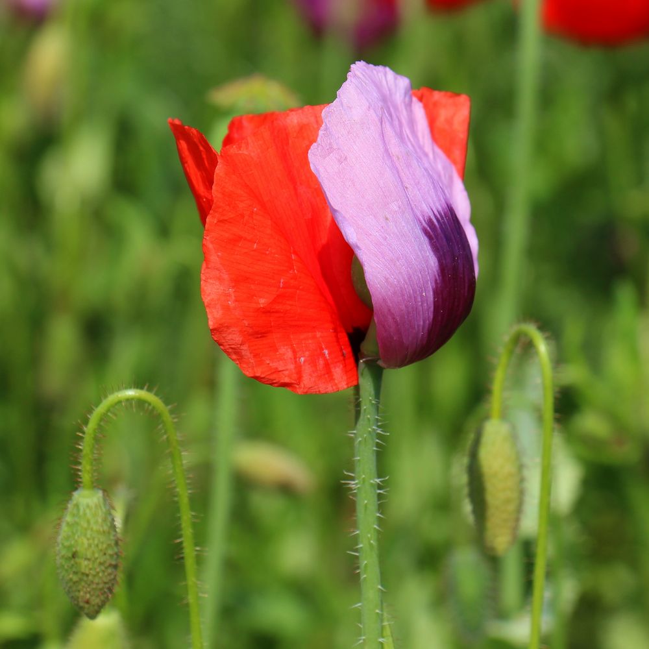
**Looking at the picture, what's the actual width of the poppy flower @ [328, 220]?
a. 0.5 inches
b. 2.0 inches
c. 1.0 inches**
b

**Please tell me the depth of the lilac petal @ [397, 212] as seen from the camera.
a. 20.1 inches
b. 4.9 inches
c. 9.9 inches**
c

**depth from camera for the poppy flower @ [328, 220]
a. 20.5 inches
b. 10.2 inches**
b

